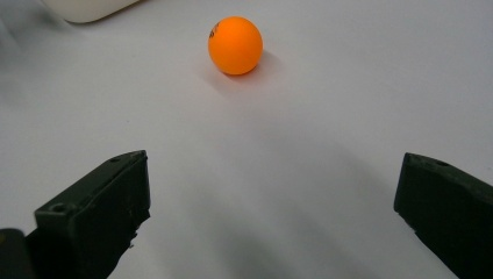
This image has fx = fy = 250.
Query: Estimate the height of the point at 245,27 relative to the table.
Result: roughly 3.4 centimetres
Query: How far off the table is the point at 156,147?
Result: roughly 0.0 centimetres
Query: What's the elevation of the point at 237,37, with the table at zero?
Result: roughly 3.3 centimetres
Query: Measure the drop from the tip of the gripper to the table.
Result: roughly 3.8 centimetres
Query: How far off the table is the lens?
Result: roughly 13.6 centimetres
